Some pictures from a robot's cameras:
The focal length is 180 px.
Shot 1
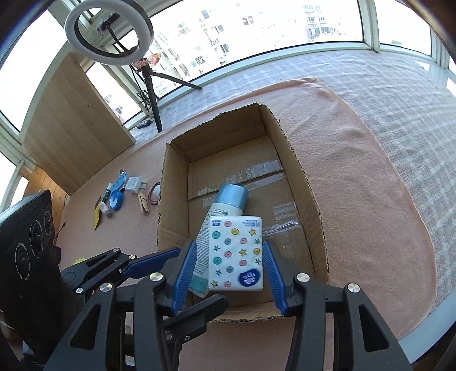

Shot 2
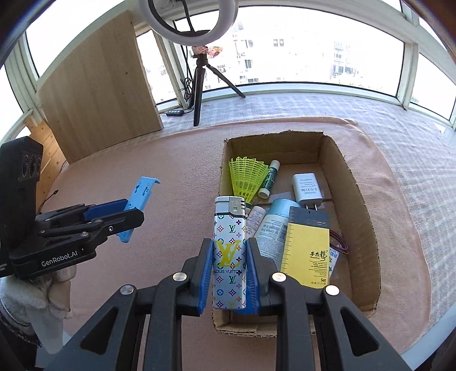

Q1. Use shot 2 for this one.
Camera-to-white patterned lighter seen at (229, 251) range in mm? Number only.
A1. 110

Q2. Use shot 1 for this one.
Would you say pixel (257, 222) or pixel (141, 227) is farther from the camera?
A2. pixel (141, 227)

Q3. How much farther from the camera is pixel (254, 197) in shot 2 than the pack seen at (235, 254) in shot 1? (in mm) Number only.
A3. 107

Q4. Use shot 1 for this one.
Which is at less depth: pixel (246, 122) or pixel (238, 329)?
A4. pixel (238, 329)

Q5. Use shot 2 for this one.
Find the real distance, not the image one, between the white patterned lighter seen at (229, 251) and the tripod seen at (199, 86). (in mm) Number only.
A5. 430

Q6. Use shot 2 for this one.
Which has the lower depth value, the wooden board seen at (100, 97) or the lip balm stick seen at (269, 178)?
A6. lip balm stick

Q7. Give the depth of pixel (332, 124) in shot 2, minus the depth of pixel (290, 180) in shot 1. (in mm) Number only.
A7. 130

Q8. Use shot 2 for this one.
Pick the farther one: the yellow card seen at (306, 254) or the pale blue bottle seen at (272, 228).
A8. pale blue bottle

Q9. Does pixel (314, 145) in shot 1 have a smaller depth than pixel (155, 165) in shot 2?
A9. yes

